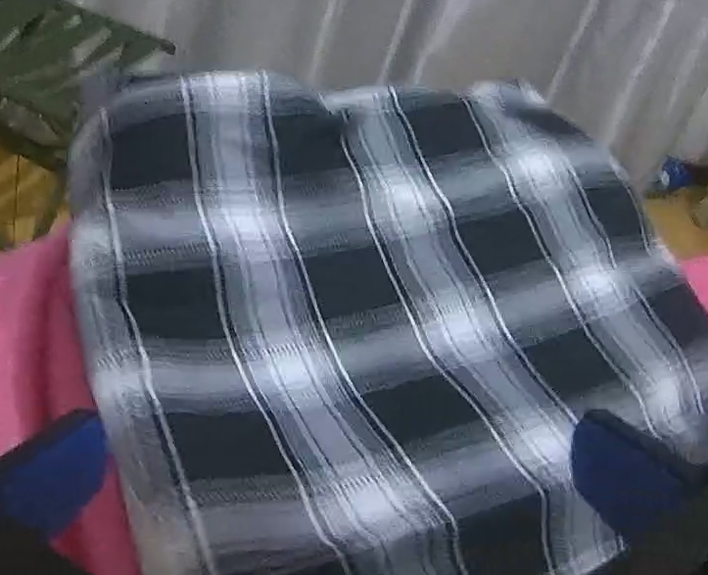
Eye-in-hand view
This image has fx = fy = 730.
I'm wondering how far the point at <226, 26> is from the point at <695, 52>. Use feet. Round it. Return JSON. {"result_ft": 3}
Find the depth of the point at <447, 31>. Use feet. Round it. Return JSON. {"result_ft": 4}
Identify the one closer to the camera: the point at <226, 26> or the point at <31, 550>. Return JSON. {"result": "point at <31, 550>"}
What's the straight distance from the point at <467, 30> over to the point at <31, 550>? Use feet. Round it. Return JSON. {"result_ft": 4}
what depth is the point at <695, 52> at
Use feet. Round it. Return JSON. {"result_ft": 5}
The point at <467, 30> or the point at <41, 126>, farther from camera? Return JSON. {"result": "point at <467, 30>"}
